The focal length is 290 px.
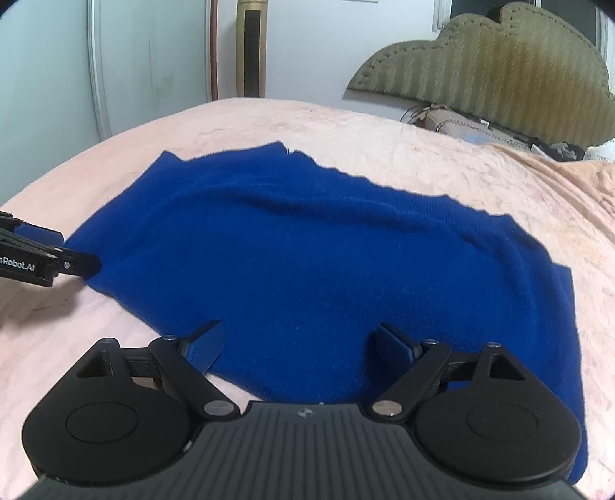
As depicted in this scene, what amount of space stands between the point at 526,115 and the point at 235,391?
5.468 feet

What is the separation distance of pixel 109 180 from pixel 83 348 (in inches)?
10.17

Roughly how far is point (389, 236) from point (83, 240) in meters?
0.258

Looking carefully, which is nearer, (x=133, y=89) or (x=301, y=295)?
(x=301, y=295)

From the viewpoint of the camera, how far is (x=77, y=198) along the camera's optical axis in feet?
0.890

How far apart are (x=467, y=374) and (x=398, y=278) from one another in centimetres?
10.3

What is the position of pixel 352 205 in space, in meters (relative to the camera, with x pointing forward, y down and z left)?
(0.238, -0.044, -0.040)

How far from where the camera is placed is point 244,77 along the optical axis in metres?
1.070

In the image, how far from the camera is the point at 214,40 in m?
1.161

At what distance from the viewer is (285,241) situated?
0.206 metres

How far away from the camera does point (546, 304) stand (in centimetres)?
16.8

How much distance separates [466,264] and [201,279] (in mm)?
199

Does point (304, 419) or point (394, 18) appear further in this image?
point (394, 18)

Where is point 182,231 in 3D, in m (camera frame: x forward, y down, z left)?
(0.210, -0.020, 0.096)

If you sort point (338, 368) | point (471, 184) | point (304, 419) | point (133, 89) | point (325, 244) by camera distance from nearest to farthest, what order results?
point (304, 419) → point (338, 368) → point (325, 244) → point (471, 184) → point (133, 89)

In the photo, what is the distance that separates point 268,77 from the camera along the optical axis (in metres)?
1.283

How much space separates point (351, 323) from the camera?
160 millimetres

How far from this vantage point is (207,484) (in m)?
0.034

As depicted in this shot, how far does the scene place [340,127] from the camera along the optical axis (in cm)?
50.5

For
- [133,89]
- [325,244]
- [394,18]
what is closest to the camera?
[325,244]

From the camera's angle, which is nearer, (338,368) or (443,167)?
(338,368)

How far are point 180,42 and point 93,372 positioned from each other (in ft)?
4.790

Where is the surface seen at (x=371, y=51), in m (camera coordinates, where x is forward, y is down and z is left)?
(1.089, -0.987, -0.321)
